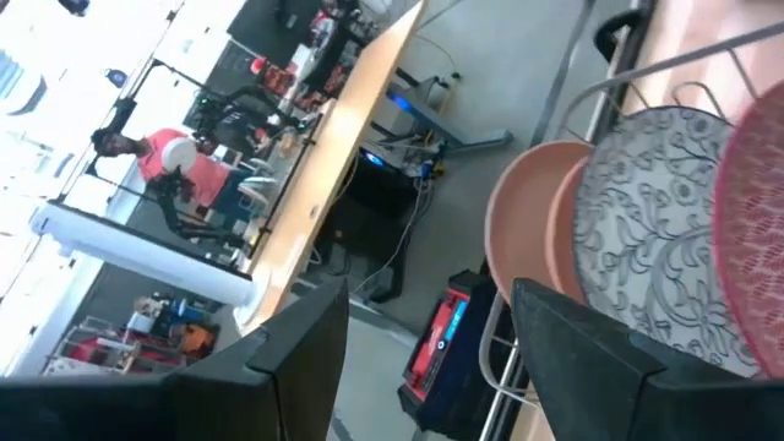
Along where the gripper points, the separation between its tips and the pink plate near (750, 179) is 0.116 m.
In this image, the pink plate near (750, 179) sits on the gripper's right.
